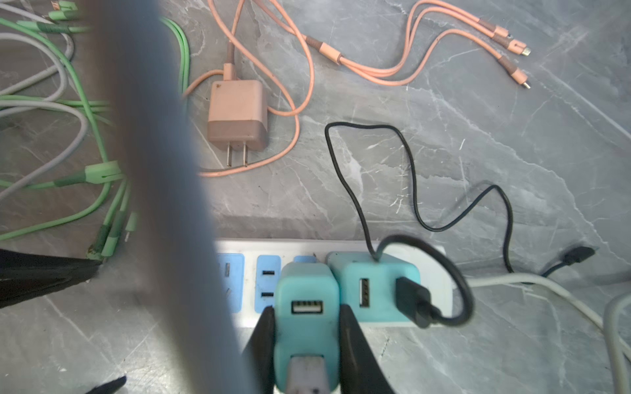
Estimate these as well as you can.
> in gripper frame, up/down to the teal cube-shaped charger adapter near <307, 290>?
1.7 centimeters up
